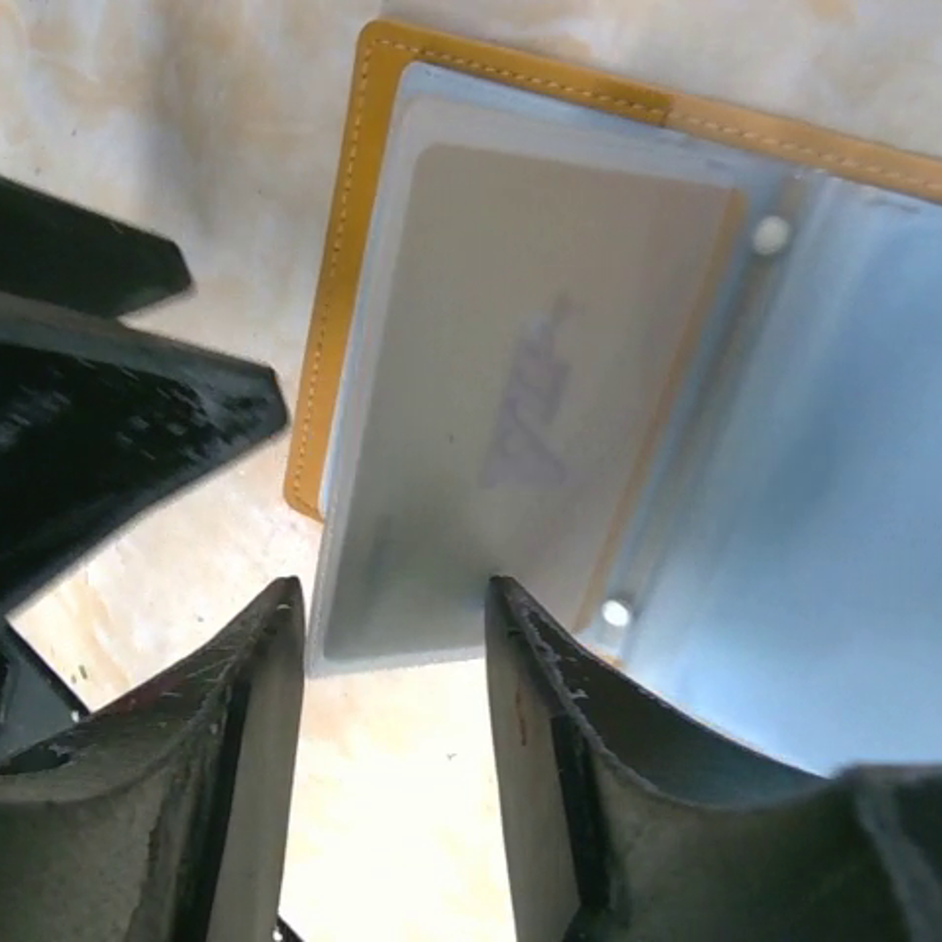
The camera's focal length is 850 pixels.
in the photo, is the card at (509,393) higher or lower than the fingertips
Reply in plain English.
In the photo, the card at (509,393) appears higher than the fingertips.
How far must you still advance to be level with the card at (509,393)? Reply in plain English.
Approximately 10 mm.
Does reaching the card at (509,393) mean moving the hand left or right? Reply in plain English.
Right, that's it.
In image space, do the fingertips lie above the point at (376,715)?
Yes.
